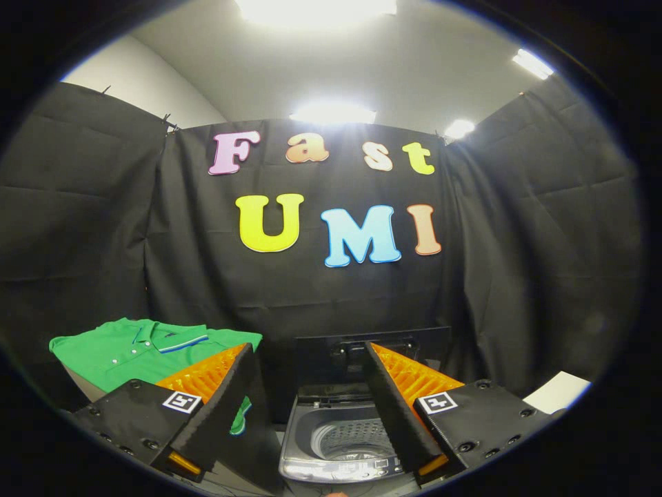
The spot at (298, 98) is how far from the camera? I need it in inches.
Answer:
about 82.9 inches
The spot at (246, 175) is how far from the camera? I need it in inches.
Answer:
about 42.4 inches
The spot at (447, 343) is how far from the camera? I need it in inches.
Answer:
about 17.4 inches
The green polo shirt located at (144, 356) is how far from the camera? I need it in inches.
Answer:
about 9.1 inches
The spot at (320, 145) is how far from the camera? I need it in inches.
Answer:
about 46.1 inches
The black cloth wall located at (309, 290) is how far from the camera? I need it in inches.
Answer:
about 39.6 inches
